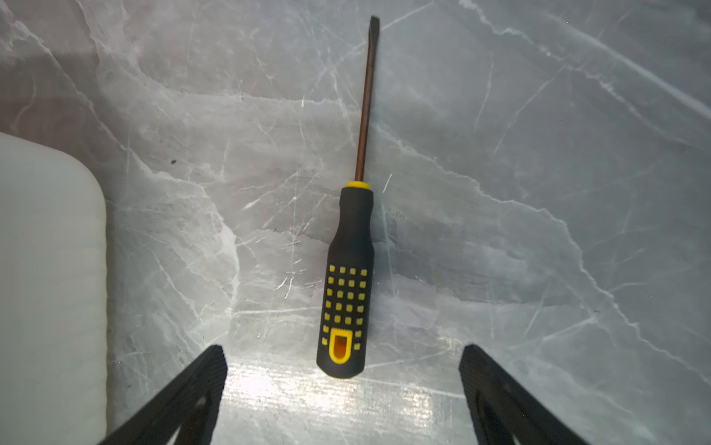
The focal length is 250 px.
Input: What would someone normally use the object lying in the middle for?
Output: Turning screws
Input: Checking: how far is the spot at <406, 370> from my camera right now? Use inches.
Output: 5.7 inches from the camera.
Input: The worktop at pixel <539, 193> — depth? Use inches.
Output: About 5.6 inches from the camera.
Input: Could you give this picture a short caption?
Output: Screwdriver on a grey marbled surface
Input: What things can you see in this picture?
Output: There is a black and yellow screwdriver on a grey marbled surface, part of a white rounded object at the left, and two dark gripper fingers at the bottom.
